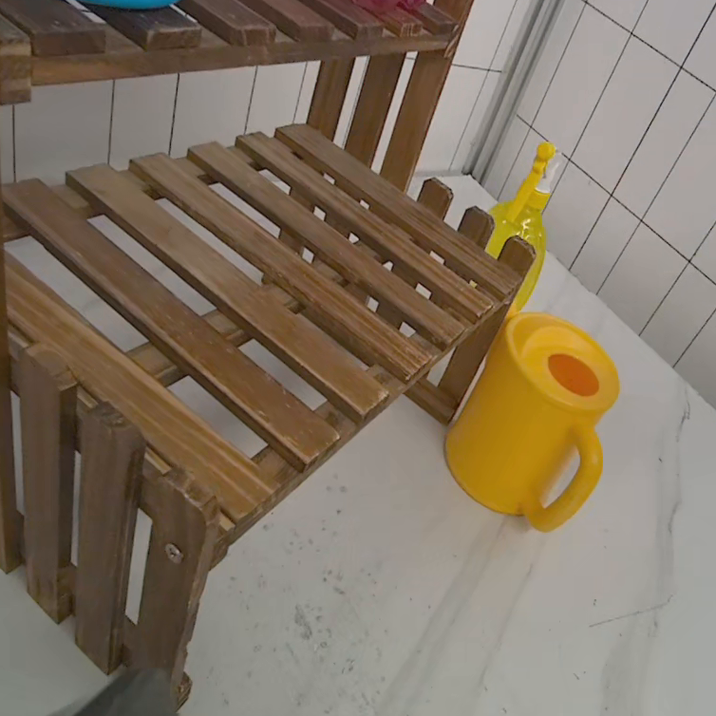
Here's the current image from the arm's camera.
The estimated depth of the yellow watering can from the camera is 42.9 cm.
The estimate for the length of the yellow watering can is 14.0 cm.
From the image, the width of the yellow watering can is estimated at 9.6 cm.
